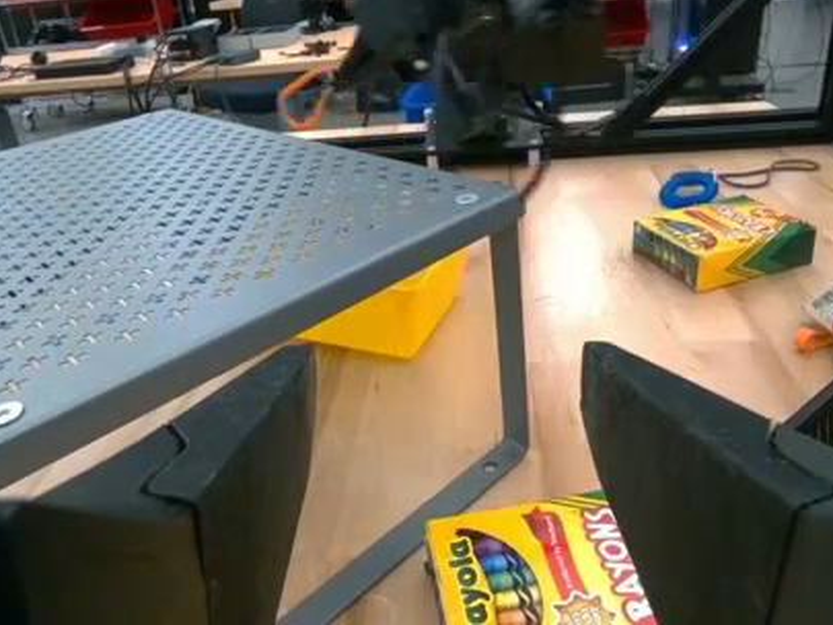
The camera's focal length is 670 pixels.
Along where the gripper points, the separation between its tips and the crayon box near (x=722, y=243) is 33 centimeters.
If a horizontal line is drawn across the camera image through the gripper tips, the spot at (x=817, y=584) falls below it.
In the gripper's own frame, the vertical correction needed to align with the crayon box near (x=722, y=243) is 9 centimeters down.
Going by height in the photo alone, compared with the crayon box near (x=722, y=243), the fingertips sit lower.
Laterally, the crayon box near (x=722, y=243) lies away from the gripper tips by 21 centimeters to the right.
